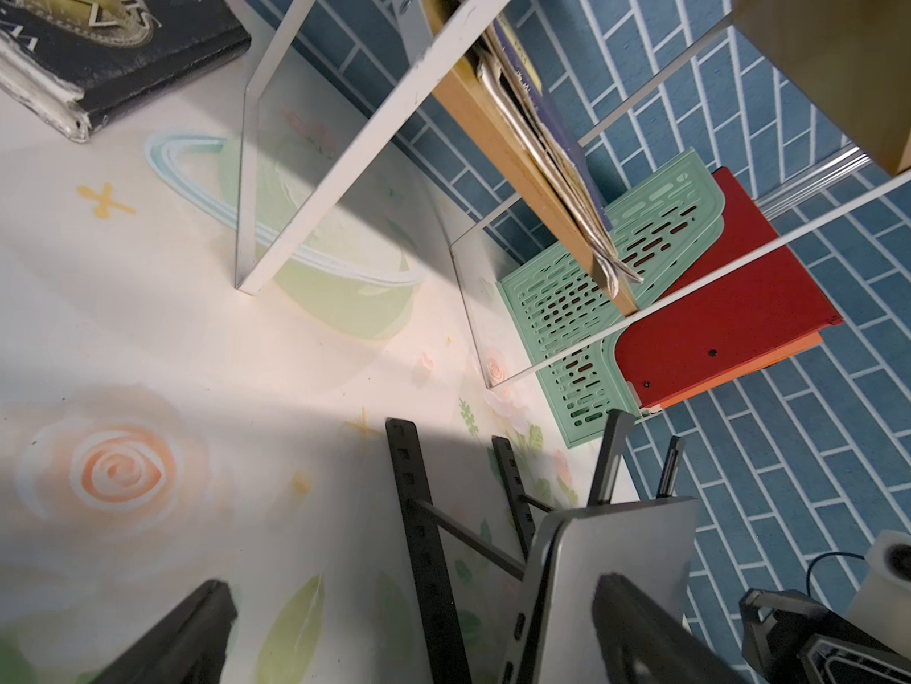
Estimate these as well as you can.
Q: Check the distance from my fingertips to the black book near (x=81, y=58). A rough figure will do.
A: Approximately 28 centimetres
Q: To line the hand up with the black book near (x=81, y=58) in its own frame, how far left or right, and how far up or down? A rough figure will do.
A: Left by 17 centimetres; up by 13 centimetres
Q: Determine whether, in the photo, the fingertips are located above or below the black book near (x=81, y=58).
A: Below
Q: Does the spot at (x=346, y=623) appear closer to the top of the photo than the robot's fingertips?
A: No
